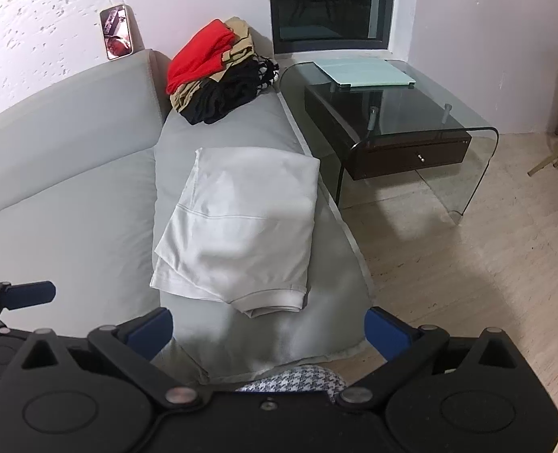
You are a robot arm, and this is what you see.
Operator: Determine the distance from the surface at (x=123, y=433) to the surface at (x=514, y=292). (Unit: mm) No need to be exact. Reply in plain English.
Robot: It comes to 1120 millimeters.
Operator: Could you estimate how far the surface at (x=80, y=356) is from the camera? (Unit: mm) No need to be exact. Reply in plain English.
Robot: 65 millimeters, roughly.
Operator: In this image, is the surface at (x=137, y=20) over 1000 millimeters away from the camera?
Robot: No
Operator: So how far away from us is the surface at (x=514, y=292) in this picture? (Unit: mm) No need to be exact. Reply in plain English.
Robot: Estimated at 764 millimeters.
